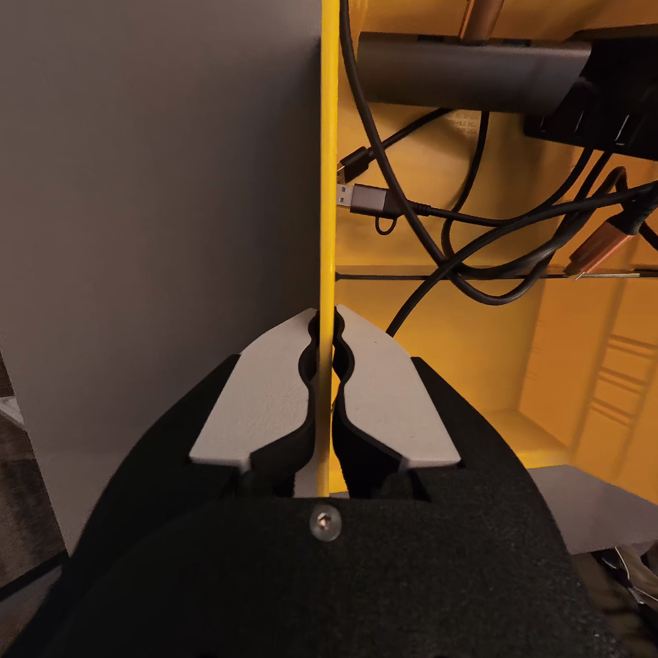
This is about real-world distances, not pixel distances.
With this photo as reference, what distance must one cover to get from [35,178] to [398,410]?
23.1 cm

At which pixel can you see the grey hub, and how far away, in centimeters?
[463, 74], 14.2 centimeters

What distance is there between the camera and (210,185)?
173 mm

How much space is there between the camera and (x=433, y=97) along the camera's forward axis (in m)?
0.15

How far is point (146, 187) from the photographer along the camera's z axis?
168 mm

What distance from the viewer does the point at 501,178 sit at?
19.2 centimetres

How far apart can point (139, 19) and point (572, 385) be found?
35.9 centimetres

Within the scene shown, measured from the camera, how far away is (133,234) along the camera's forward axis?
17.3 cm

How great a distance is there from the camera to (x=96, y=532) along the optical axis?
5.1 centimetres

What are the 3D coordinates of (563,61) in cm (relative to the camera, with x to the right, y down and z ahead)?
(11.5, -13.1, 13.5)

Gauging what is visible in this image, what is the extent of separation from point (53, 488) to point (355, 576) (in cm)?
28.1

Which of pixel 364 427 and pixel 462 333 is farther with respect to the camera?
pixel 462 333

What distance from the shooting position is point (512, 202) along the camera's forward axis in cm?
19.8

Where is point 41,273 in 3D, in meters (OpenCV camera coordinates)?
(-0.178, -0.034, 0.171)

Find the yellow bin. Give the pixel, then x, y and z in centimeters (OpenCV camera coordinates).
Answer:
(328, 178), at (0.0, -5.2, 9.6)

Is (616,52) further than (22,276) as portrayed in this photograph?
No

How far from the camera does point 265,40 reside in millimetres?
158

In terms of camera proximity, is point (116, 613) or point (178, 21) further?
point (178, 21)

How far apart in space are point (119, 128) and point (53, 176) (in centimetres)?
4.7
